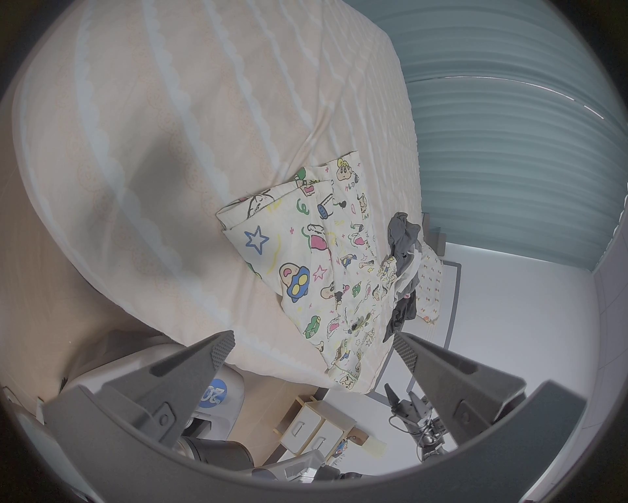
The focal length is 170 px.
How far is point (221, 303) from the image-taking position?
164 millimetres

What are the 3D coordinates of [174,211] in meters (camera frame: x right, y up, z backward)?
(-0.118, 0.034, -0.117)

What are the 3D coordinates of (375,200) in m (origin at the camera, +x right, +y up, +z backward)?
(0.168, 0.138, -0.437)

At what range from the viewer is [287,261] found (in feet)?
0.633

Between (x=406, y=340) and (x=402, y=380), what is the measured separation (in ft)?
4.746

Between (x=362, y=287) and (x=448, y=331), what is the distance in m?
1.329

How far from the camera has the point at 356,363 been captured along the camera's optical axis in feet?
1.444

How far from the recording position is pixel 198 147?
12.0cm

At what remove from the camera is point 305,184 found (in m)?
0.206

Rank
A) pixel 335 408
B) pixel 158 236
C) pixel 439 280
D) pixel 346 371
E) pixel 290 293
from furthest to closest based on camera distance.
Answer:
1. pixel 439 280
2. pixel 335 408
3. pixel 346 371
4. pixel 290 293
5. pixel 158 236

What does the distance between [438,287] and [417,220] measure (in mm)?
779

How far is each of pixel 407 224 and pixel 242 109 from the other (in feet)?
2.101

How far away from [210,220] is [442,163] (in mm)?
1707

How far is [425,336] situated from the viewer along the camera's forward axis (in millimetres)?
1164

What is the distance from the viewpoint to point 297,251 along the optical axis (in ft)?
0.654

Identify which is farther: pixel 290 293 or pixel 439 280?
pixel 439 280

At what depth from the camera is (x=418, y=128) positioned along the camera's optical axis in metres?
1.029

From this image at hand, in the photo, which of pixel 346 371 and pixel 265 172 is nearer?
pixel 265 172

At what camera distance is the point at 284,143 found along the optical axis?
0.190 meters

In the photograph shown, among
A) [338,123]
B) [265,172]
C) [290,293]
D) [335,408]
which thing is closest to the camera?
[265,172]

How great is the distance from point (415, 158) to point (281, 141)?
1.098m

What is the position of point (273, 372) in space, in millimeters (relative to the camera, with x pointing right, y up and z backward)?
(-70, -213, -257)

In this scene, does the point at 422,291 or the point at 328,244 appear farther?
the point at 422,291
